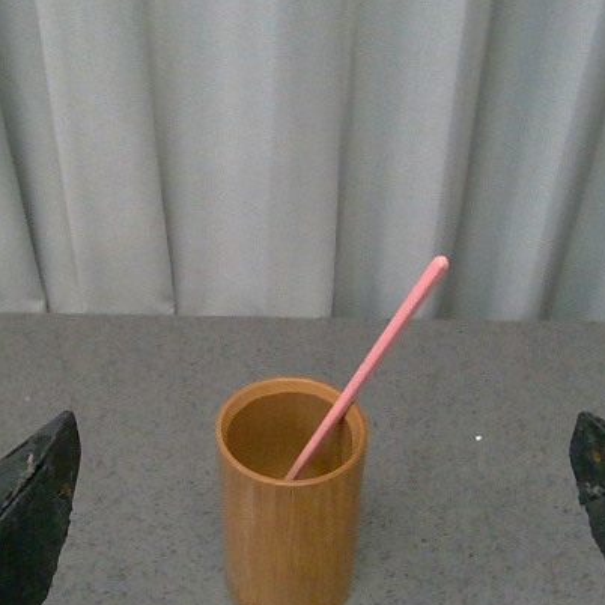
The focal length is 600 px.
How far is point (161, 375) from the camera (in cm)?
55.6
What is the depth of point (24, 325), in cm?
62.6
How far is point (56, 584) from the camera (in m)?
0.377
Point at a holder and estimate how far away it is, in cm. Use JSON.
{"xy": [291, 527], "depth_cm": 30.3}
